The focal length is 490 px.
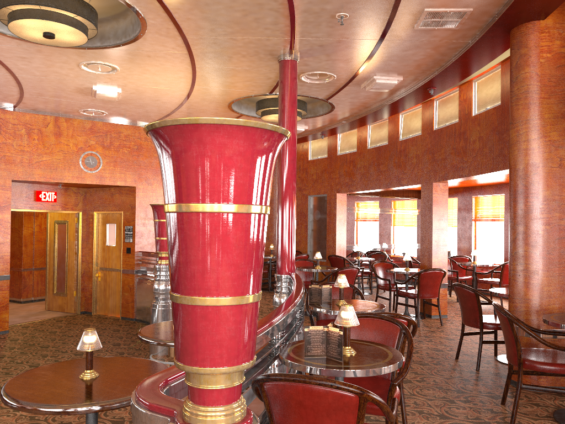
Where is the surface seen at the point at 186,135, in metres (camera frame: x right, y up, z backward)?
(-0.23, 0.20, -1.16)

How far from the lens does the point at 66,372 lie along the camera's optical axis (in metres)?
2.66

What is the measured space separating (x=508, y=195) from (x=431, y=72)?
481cm

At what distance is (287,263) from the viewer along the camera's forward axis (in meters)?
5.20

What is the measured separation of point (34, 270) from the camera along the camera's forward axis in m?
10.8

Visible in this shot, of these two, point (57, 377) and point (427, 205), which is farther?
point (427, 205)

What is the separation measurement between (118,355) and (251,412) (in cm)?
580

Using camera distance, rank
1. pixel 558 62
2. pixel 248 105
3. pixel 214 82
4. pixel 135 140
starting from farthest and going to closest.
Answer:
pixel 135 140 → pixel 248 105 → pixel 214 82 → pixel 558 62

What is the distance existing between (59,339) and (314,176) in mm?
5977

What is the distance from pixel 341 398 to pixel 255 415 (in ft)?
1.85

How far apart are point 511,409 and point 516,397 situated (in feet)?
1.10

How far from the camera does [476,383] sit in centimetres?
432

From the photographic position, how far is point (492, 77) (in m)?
6.05

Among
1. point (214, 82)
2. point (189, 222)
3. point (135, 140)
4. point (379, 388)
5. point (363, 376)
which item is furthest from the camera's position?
point (135, 140)

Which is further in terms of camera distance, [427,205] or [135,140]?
[135,140]

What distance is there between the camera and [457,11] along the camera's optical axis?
413 cm

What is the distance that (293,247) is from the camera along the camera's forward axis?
5232mm

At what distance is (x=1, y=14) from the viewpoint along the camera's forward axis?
411 centimetres

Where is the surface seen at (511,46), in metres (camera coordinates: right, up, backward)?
(2.05, 1.55, -4.38)

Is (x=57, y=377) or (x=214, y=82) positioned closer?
(x=57, y=377)

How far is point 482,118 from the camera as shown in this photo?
6193 mm

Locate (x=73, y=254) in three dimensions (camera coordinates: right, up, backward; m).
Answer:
(-4.08, -0.70, -9.56)

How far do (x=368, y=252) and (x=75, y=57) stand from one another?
7.25 m
